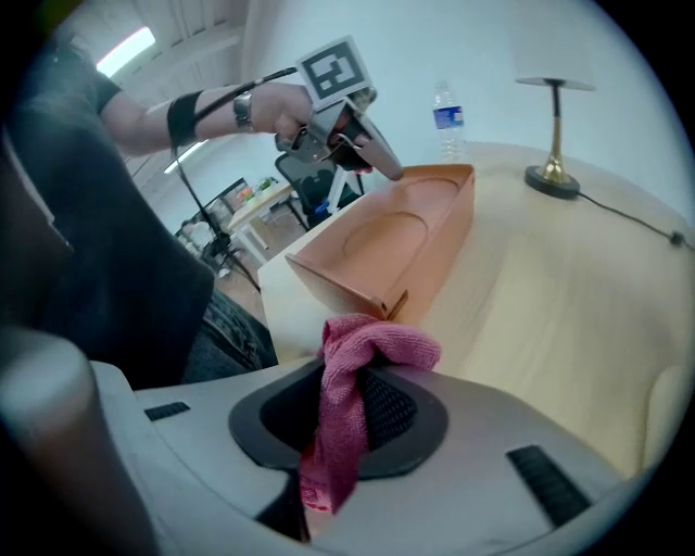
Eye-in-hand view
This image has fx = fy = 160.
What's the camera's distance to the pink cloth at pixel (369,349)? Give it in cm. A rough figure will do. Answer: Around 9 centimetres.
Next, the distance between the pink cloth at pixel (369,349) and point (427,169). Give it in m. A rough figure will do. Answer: Around 0.23 metres.
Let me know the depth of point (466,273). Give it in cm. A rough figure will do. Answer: Around 16 centimetres.
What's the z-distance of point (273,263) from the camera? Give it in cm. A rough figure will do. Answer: Around 36 centimetres.
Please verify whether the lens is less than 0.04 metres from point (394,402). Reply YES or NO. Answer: NO.
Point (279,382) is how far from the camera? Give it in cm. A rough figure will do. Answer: Around 6 centimetres.
